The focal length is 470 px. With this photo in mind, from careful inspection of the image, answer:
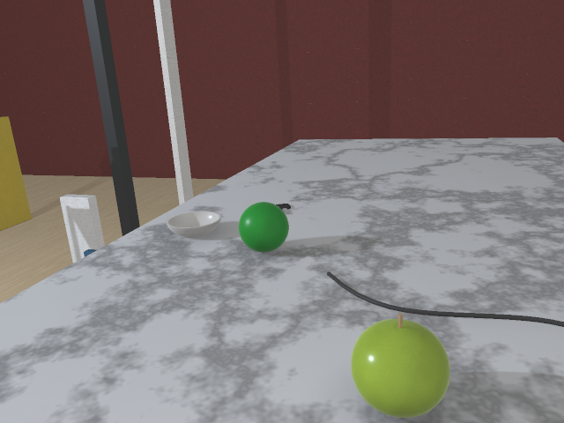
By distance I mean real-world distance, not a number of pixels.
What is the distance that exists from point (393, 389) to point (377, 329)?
4.1 centimetres

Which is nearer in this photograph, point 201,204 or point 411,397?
point 411,397

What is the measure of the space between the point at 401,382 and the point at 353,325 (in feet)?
0.471

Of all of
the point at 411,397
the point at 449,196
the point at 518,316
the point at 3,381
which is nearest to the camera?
the point at 411,397

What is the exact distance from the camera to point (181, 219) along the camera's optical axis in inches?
28.76

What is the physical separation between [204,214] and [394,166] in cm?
52.0

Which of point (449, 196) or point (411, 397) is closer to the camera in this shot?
point (411, 397)

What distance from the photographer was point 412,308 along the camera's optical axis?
44.9cm

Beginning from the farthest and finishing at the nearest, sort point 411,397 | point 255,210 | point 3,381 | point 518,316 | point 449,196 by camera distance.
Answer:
point 449,196 → point 255,210 → point 518,316 → point 3,381 → point 411,397

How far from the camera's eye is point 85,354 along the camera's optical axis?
414 mm

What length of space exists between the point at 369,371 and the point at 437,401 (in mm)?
48

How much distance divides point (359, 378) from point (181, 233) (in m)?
0.422

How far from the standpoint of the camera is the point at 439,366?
29.8 cm

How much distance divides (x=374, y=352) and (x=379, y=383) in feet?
0.064

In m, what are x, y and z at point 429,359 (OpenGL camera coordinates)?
(0.094, -0.094, -0.296)

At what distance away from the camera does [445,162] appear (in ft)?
3.572

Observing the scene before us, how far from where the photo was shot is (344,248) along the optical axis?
619 mm

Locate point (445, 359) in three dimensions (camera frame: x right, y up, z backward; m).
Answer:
(0.107, -0.097, -0.305)

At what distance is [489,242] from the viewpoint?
1.992 feet

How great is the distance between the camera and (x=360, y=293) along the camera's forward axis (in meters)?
0.484

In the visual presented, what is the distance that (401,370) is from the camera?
292 mm

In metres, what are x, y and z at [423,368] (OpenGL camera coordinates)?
(0.089, -0.099, -0.292)
